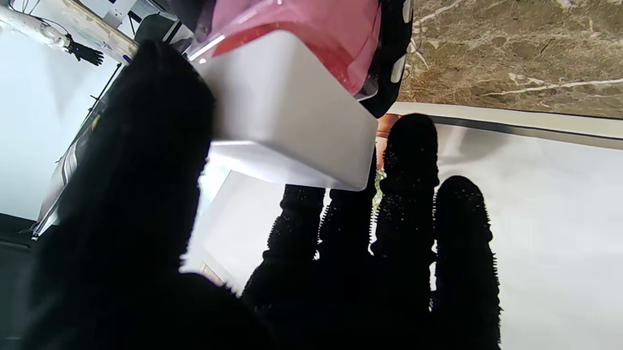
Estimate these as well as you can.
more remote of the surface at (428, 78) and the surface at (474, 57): surface at (428, 78)
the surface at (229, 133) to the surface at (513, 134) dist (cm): 59.7
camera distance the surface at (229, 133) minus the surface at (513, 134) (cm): -43.4
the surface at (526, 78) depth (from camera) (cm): 36.8
